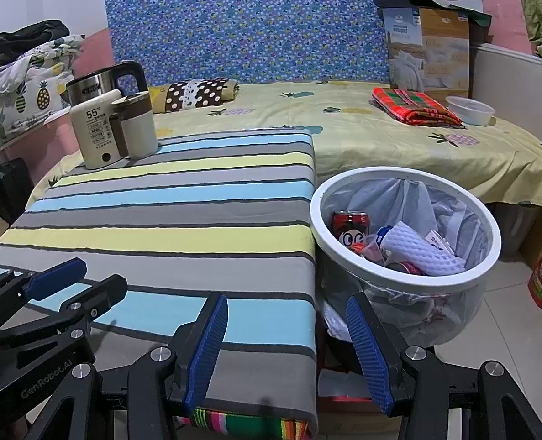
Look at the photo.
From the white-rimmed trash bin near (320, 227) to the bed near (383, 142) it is 529 millimeters.
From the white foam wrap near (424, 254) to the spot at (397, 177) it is 154 millimeters.
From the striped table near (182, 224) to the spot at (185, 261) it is 69 millimeters.
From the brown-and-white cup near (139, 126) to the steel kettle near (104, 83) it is 151 millimeters.
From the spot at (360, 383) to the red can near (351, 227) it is 259 millimeters.
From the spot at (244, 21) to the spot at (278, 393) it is 1661 millimeters.
